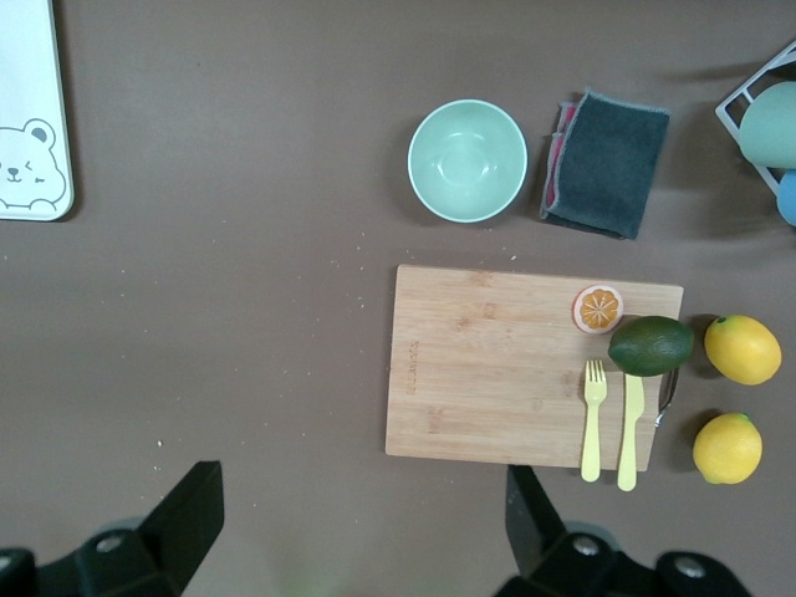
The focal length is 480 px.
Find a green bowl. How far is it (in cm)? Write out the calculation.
Pixel: (468, 152)
Opposite edges: (467, 100), (467, 222)
Size in the image = 222 - 100 = 122 px
Actual size ~ 11.9 cm
Distance from the camera = focal length * actual size / size in the image = 480 * 11.9 / 122 = 46.8 cm
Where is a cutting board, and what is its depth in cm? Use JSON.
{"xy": [490, 351], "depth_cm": 56.5}
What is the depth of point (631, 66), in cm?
51.0
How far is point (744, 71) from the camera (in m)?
0.51
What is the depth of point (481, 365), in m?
0.57
